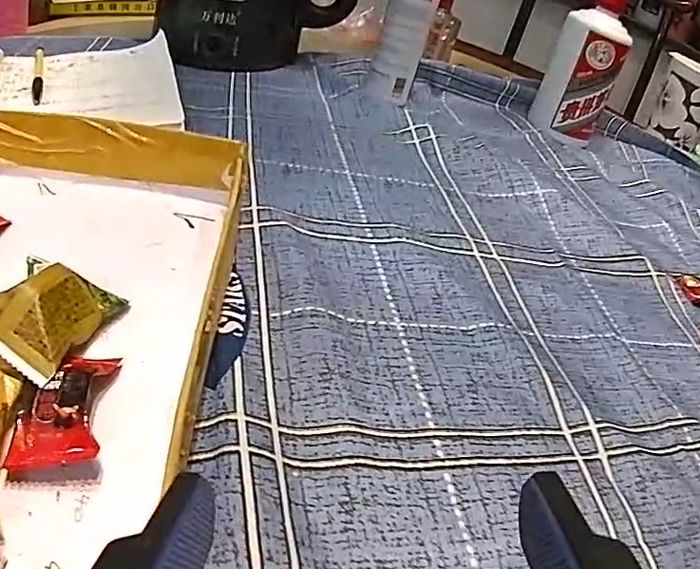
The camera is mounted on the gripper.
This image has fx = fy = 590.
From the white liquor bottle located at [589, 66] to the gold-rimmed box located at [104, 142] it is 465 millimeters.
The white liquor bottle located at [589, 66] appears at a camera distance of 533 millimeters.
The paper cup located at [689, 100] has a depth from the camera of 578 millimeters.
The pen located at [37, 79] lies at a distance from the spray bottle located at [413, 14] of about 325 millimeters.
